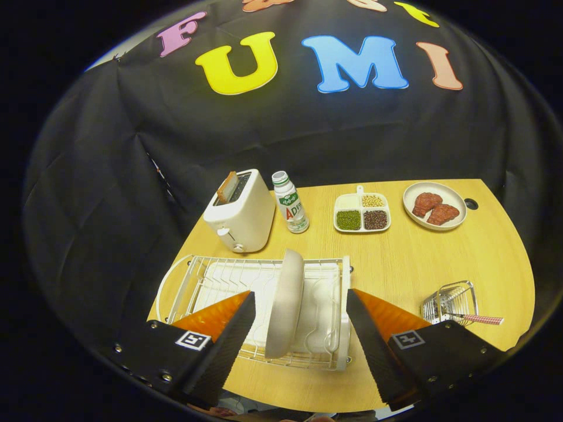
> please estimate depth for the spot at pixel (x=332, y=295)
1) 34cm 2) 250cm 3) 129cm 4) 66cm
1
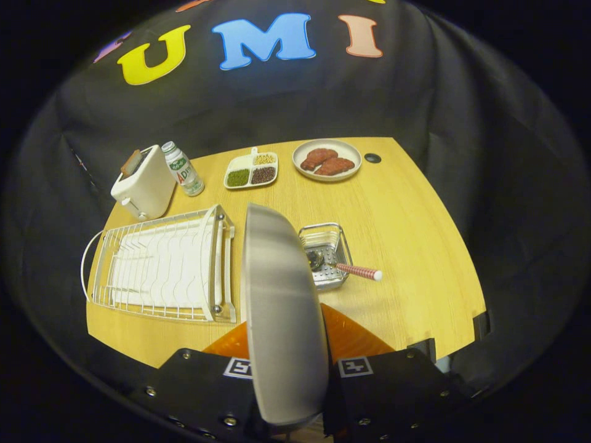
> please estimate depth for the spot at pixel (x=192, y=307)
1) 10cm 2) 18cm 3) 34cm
3
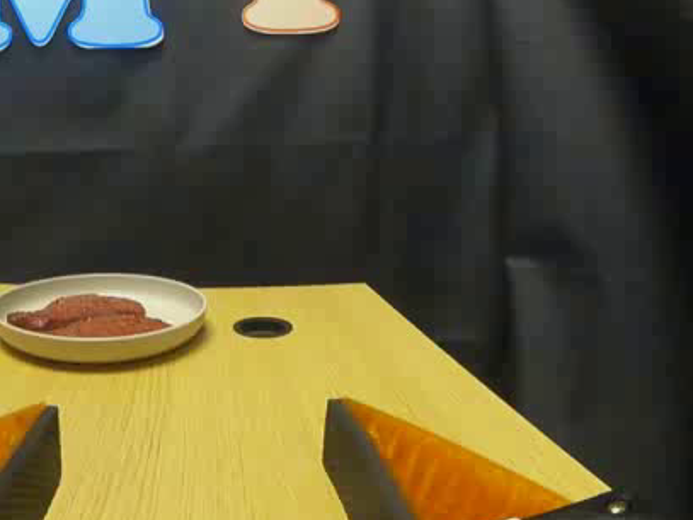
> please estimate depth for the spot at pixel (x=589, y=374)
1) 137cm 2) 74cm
2
